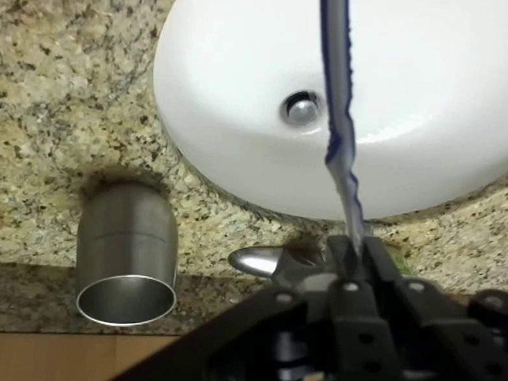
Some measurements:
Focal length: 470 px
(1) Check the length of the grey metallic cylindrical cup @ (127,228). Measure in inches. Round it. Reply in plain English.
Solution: Estimated 5 inches.
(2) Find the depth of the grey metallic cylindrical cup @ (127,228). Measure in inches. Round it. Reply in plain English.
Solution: I'd say 15 inches.
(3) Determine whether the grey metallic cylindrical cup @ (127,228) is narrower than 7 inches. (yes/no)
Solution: Yes.
